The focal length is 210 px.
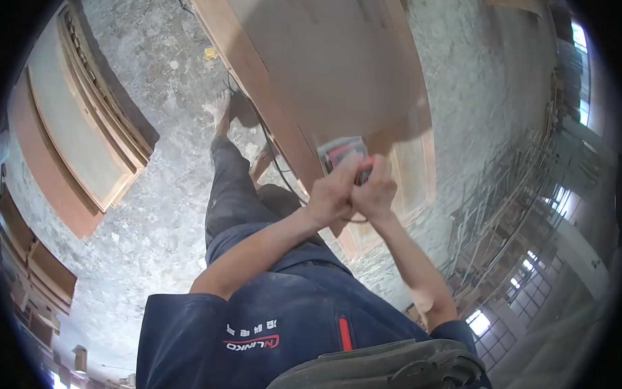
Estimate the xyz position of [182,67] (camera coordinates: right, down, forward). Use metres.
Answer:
(-0.635, -0.635, 0.751)

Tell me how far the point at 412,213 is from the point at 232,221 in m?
0.658

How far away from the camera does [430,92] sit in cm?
129.5

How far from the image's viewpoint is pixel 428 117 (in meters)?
0.543

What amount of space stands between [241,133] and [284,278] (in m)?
0.954

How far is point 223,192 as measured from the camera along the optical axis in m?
0.524

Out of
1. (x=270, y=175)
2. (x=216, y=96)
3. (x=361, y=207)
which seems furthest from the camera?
(x=270, y=175)

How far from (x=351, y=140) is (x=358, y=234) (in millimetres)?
359

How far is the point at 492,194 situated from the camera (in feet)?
7.766

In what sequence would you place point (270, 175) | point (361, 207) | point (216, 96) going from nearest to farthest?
point (361, 207) → point (216, 96) → point (270, 175)

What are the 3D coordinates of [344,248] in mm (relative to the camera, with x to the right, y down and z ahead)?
(120, 194, 731)

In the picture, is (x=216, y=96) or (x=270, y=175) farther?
(x=270, y=175)

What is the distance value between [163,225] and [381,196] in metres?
1.332

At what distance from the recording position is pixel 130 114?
2.382 ft

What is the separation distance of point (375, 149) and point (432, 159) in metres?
0.288

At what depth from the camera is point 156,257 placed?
1193 millimetres

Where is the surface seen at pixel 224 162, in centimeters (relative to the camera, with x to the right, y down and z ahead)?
(-26.5, -9.8, 59.6)

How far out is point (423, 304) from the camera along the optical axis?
328 mm

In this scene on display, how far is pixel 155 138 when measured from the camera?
0.863 m

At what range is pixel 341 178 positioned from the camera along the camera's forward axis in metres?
0.402

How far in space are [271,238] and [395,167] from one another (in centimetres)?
43.8
